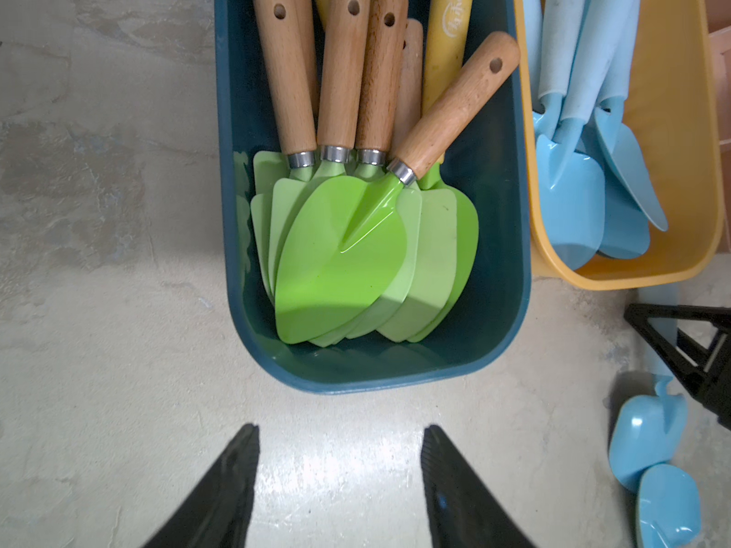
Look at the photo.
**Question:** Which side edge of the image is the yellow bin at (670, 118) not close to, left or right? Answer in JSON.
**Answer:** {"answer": "left"}

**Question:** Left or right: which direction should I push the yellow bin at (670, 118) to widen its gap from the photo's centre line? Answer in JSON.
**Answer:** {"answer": "right"}

